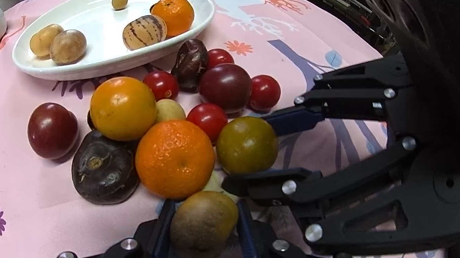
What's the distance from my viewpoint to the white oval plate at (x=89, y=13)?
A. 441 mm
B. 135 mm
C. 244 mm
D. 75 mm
C
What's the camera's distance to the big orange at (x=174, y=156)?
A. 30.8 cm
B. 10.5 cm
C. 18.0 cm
B
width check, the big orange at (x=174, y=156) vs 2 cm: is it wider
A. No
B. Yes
B
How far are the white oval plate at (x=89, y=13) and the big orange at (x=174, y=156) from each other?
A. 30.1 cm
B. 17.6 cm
A
